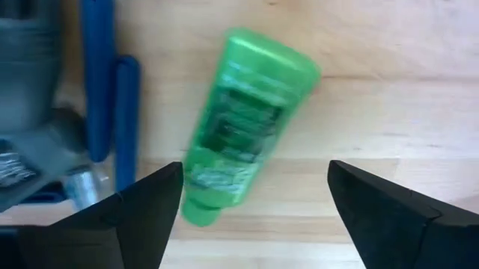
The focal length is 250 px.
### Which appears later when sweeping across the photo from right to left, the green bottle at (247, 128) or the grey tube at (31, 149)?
The grey tube

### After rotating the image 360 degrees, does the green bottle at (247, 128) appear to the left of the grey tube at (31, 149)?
No

